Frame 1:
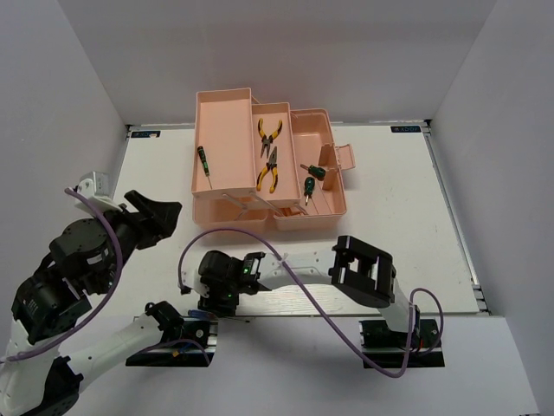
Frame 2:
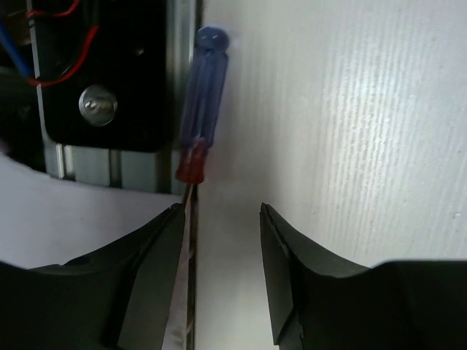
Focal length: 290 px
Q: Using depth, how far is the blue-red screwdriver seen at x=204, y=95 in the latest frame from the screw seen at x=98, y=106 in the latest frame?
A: approximately 5.5 centimeters
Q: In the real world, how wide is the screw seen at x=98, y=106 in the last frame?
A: approximately 2.0 centimeters
